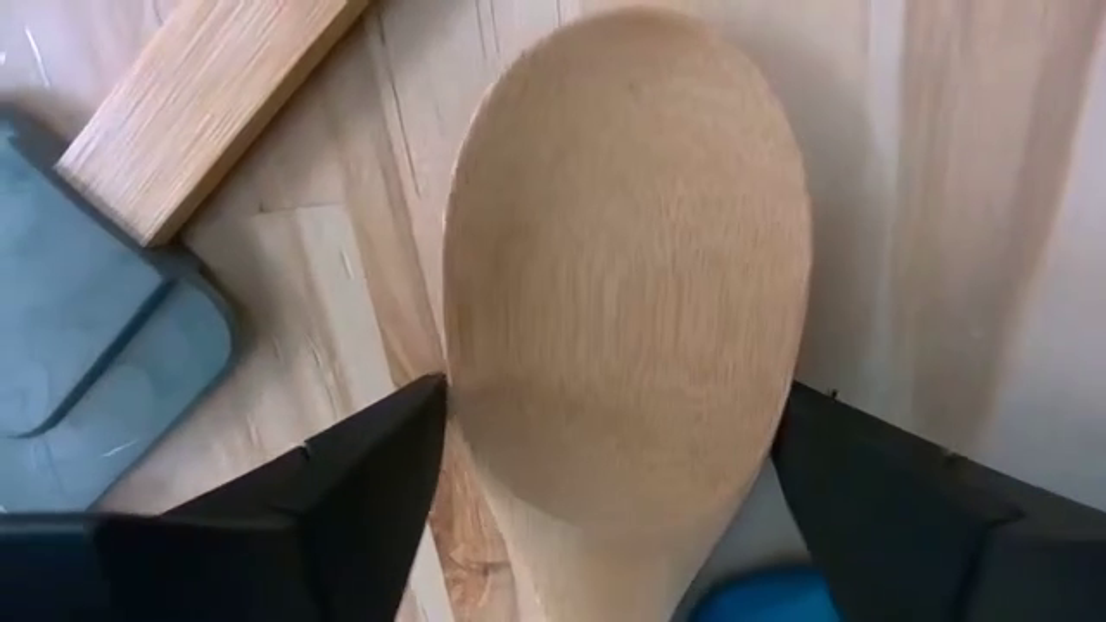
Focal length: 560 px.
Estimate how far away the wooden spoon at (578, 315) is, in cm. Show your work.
Actual size ~ 5.5 cm
Endpoints: (446, 315), (802, 315)
Apparent size = 802 - 446 = 356 px
Depth = focal length * actual size / apparent size = 560 * 5.5 / 356 = 8.7 cm
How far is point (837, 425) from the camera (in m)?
0.083
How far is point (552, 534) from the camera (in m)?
0.101
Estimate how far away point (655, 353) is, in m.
0.088
